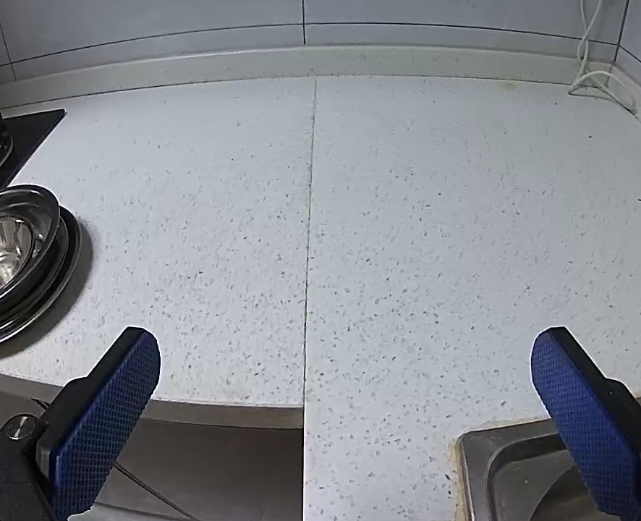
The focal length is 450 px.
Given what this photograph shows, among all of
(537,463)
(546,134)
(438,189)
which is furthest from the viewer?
(546,134)

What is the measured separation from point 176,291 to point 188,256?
0.042 metres

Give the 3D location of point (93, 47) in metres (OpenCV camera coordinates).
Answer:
(-0.398, -0.352, 0.630)

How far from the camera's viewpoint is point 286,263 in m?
0.393

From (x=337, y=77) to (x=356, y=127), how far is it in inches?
6.42

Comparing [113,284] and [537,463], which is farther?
[113,284]

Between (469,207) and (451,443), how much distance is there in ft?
0.819

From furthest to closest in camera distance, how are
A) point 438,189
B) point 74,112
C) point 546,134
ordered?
point 74,112 > point 546,134 > point 438,189

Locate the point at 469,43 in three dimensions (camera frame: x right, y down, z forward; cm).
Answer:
(24.2, -34.9, 63.2)

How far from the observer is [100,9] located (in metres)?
0.580

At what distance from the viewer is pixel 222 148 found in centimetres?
52.7

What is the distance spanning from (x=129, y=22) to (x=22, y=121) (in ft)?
0.852

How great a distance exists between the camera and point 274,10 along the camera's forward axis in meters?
0.602

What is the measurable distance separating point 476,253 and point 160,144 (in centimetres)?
41.3

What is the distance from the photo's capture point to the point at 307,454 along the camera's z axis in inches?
10.76

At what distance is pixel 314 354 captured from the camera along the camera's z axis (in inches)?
12.87

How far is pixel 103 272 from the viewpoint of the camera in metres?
0.390

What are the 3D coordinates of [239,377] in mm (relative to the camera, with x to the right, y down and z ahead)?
(-59, 86, 315)

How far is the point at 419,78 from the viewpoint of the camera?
0.655m

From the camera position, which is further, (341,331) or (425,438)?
(341,331)

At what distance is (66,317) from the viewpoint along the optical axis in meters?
0.352

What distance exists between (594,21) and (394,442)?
0.713 metres
